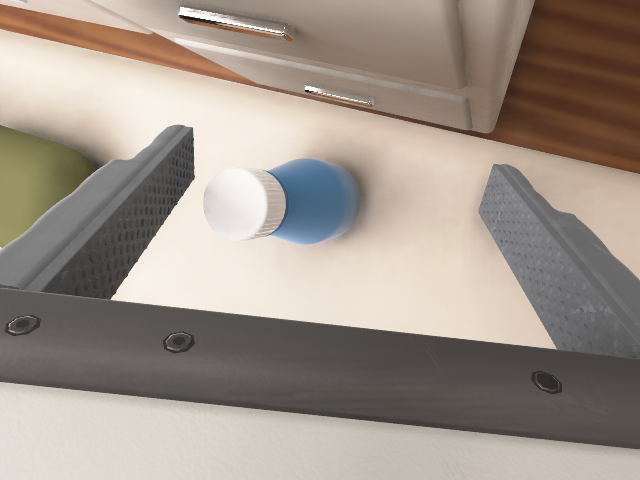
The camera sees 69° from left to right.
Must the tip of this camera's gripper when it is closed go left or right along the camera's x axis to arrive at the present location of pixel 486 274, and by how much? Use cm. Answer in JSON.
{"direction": "right", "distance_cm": 7.4}

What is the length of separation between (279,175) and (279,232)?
23mm

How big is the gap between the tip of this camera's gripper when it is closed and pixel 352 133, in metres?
0.05

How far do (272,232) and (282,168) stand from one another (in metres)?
0.03

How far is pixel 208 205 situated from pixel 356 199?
0.09 meters

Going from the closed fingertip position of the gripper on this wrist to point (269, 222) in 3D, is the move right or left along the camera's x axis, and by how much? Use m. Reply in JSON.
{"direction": "left", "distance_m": 0.027}

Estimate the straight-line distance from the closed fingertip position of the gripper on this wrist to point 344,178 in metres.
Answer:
0.02

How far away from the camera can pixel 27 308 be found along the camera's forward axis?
0.247 feet

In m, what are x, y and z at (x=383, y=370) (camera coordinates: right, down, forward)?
(0.010, 0.020, 0.073)

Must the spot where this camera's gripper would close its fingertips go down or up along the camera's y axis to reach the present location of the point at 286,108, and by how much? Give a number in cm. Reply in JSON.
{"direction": "up", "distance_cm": 4.3}

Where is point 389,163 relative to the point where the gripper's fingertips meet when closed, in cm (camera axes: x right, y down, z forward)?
(2.7, -0.9, 3.7)

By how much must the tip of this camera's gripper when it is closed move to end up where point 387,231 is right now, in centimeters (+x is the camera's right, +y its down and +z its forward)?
(2.6, 2.6, 4.0)

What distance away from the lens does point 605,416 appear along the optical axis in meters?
0.07

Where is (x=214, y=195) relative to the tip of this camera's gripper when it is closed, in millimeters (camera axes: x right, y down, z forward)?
(-46, 15, -42)

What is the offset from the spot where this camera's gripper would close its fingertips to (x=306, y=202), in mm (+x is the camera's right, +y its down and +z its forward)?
(-15, 15, -16)

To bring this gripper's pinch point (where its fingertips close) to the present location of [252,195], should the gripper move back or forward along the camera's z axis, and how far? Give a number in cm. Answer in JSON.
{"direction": "back", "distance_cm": 4.7}

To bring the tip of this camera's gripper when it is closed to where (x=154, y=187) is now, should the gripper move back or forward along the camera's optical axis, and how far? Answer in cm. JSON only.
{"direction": "back", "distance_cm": 4.9}

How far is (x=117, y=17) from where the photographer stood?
3.519ft

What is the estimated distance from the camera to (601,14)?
3.037ft

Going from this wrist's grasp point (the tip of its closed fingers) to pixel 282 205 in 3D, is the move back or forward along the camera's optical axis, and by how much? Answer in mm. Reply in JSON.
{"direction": "back", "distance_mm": 37}
